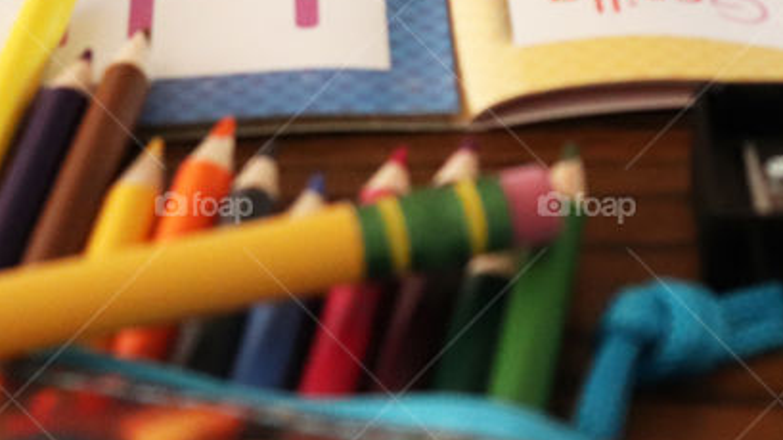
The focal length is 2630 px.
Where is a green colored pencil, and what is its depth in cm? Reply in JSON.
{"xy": [540, 303], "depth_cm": 36.6}
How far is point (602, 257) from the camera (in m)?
0.391
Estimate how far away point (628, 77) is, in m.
0.426
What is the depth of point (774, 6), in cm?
44.6
